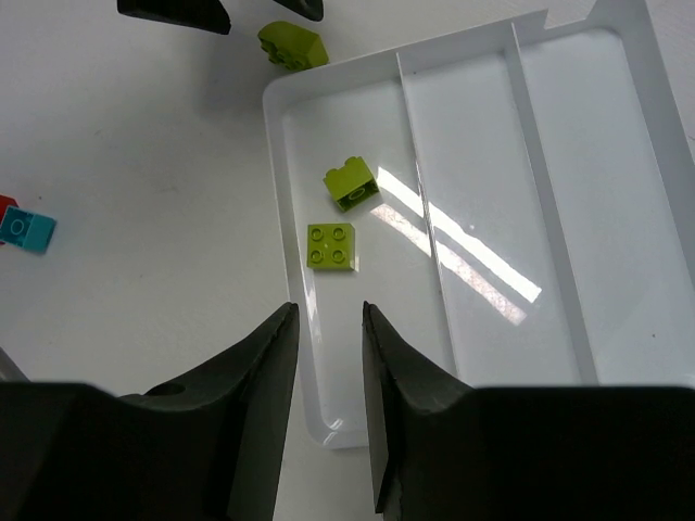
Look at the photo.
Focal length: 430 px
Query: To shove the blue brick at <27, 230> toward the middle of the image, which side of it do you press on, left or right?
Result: left
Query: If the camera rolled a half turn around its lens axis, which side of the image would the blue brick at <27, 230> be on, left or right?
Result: right
